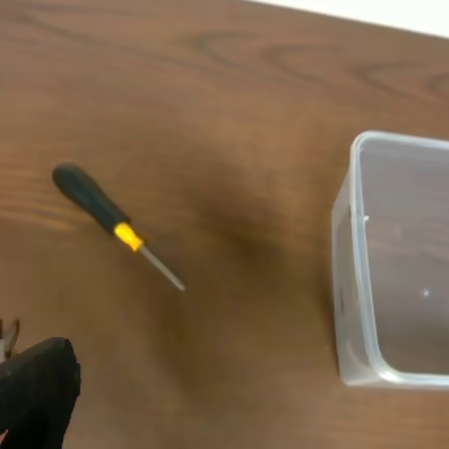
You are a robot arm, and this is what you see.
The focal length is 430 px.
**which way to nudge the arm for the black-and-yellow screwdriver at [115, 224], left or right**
Left.

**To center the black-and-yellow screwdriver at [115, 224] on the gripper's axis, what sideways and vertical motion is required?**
14 cm left; 9 cm down.

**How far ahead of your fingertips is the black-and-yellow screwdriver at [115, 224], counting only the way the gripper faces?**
24 cm.

